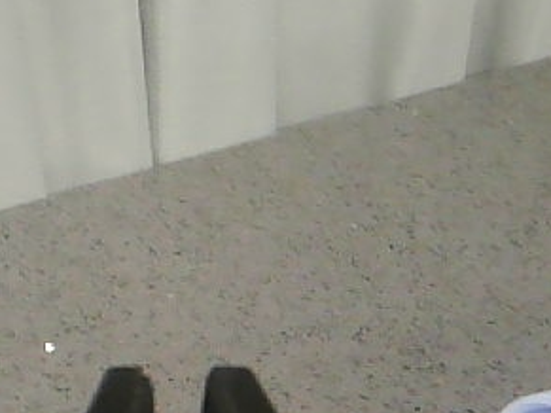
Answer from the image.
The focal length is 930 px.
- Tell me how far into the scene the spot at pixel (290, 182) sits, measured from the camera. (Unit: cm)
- 59.3 cm
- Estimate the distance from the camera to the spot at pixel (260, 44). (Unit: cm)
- 57.8 cm
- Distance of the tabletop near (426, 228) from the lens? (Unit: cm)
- 56.8 cm
